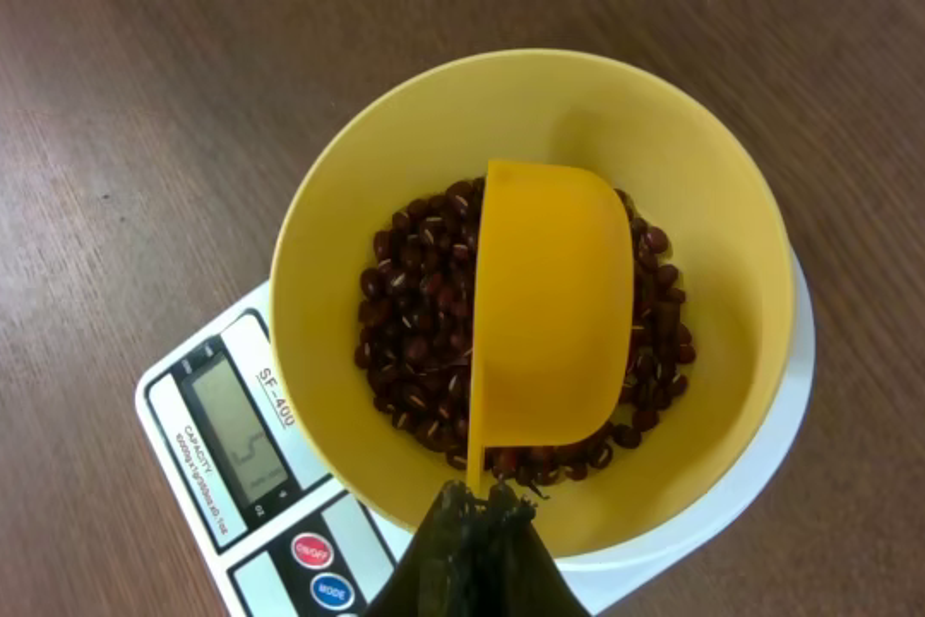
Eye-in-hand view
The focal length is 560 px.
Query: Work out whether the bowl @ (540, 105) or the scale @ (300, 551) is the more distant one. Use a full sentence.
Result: In terms of distance to the camera, between the bowl @ (540, 105) and the scale @ (300, 551) the larger belongs to the scale.
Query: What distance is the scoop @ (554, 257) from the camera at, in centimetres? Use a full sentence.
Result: The camera is separated from the scoop @ (554, 257) by 10.6 cm.
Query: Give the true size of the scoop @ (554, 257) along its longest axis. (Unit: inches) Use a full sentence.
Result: Judging from the image, the scoop @ (554, 257) is about 2.2 in long.
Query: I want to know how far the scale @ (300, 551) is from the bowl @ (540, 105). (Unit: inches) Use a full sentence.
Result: In the real scene, the scale @ (300, 551) and the bowl @ (540, 105) are separated by 6.2 in, point to point.
